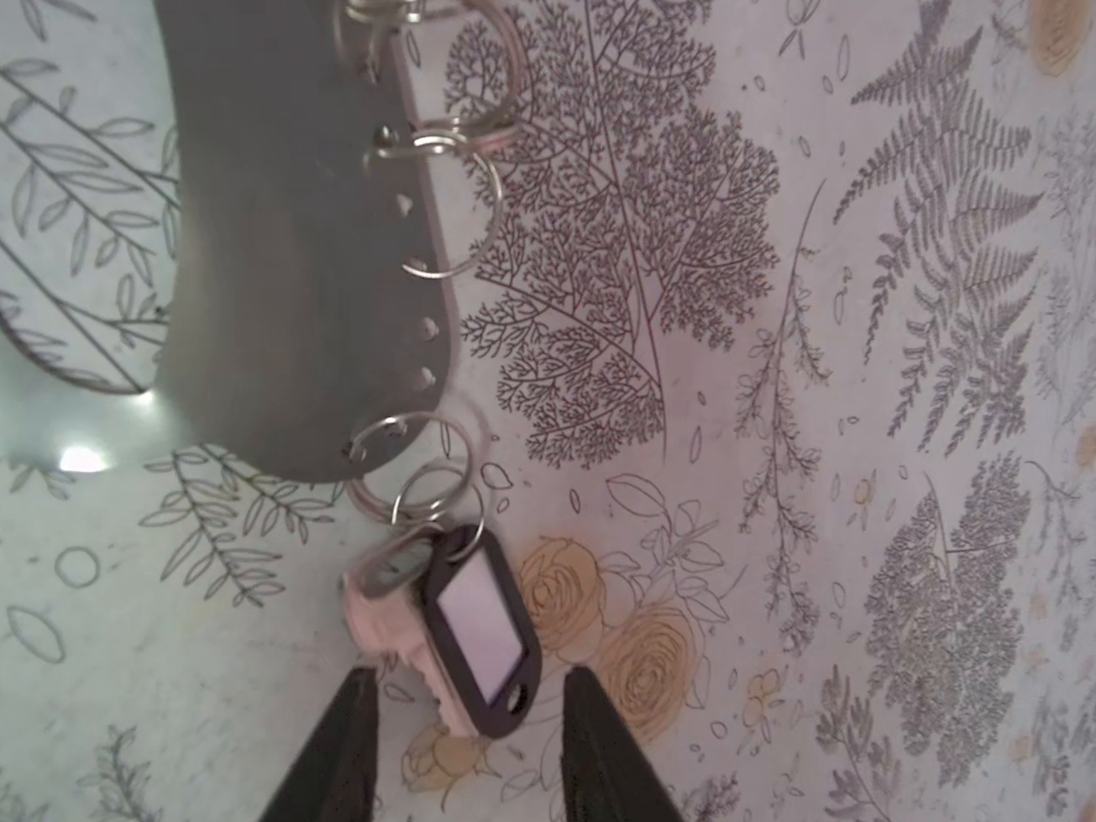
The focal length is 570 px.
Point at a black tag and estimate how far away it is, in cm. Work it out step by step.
Pixel: (471, 602)
Endpoints: (443, 535), (518, 726)
Span in the image = √((518 − 443)² + (726 − 535)²) = 205 px
True span ≈ 4.5 cm
Depth = focal length × true span ÷ span in the image = 570 × 4.5 ÷ 205 = 12.5 cm
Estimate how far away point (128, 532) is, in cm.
9.2
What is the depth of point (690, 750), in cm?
16.3
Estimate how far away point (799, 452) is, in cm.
16.2
